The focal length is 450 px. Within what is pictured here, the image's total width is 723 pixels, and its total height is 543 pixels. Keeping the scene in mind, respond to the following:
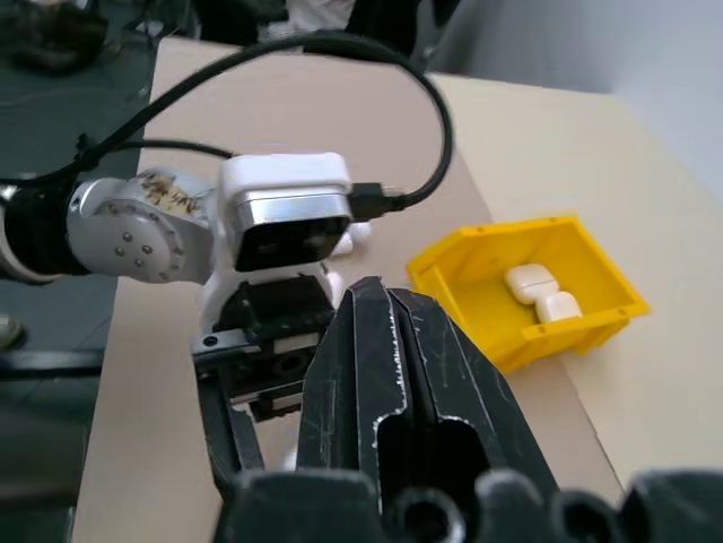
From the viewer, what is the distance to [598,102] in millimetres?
816

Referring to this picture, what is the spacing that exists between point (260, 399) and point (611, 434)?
0.34 meters

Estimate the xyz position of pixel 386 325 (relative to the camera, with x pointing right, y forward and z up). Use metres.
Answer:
(0.005, 0.072, -0.009)

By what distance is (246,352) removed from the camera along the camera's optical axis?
0.18 m

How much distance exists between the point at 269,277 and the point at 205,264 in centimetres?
7.1

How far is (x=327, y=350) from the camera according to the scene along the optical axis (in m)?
0.07

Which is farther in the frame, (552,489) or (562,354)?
(562,354)

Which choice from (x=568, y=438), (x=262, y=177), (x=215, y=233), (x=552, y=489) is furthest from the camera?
(x=568, y=438)

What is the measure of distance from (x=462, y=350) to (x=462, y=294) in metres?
0.38

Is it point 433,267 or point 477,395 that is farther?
point 433,267

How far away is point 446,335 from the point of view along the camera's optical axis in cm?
7.2

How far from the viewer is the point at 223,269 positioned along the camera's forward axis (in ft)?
0.63

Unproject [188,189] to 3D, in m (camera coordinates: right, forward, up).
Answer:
(-0.092, 0.245, 0.044)

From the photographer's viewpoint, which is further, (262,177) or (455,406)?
(262,177)

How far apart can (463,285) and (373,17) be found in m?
0.78

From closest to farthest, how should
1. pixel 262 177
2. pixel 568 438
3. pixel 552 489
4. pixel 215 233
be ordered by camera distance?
1. pixel 552 489
2. pixel 262 177
3. pixel 215 233
4. pixel 568 438

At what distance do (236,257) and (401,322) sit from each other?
0.349 ft

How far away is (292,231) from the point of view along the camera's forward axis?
16.2 centimetres

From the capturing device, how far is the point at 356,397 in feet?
0.20

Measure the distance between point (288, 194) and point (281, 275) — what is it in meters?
0.05

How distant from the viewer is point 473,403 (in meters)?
0.06

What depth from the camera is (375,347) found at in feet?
0.22

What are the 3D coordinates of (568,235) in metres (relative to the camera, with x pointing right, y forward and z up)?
(0.206, 0.430, 0.032)
